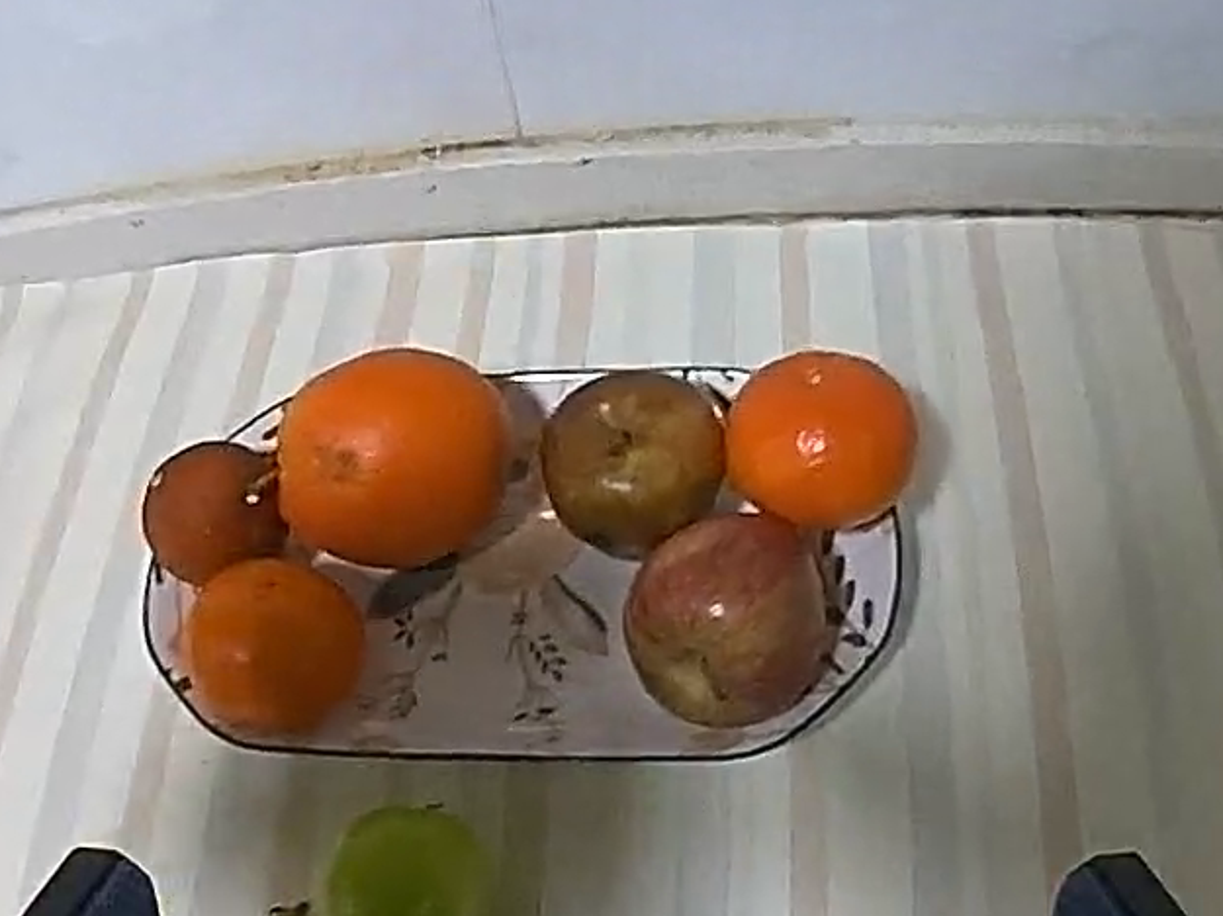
Question: Given a 36 mm finger opening, is the smaller orange at <820, 433> too wide?
Answer: Yes

Question: Compared with the patterned fruit plate at <494, 654>, which side is the smaller orange at <820, 433> on in the image, left or right?
Answer: right

Question: To land on the patterned fruit plate at <494, 654>, should the smaller orange at <820, 433> move up or down on screen?
Answer: down

